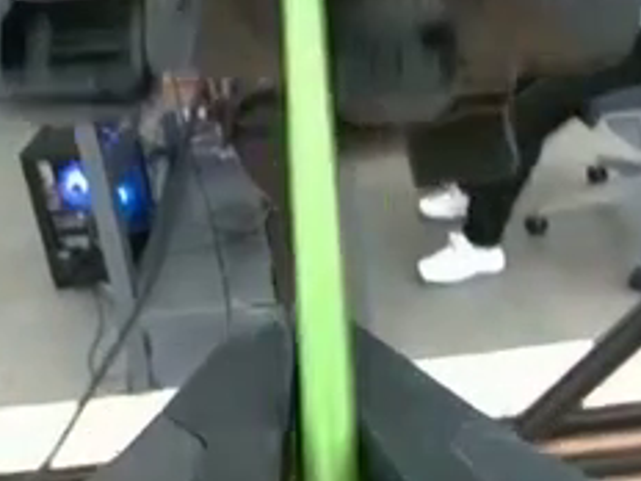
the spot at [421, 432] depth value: 7.4 centimetres
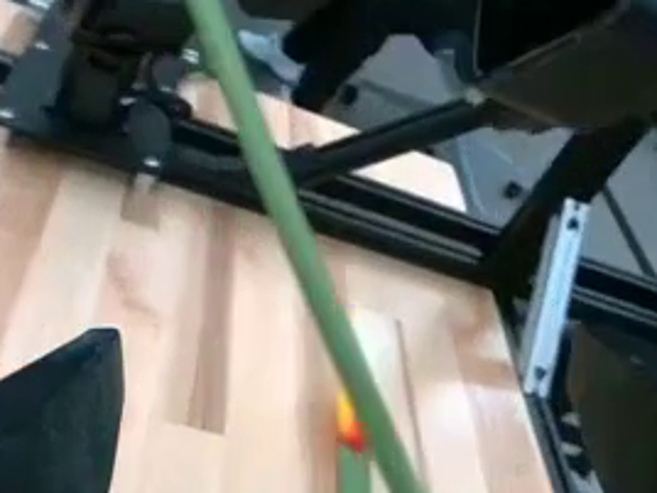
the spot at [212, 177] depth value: 60.6 centimetres
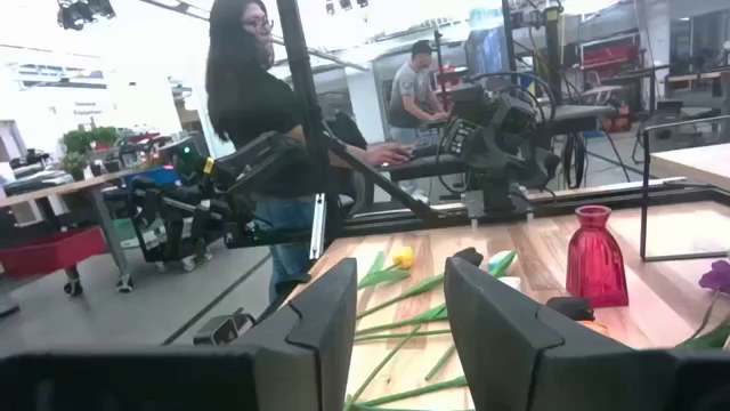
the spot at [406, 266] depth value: 61.9 centimetres
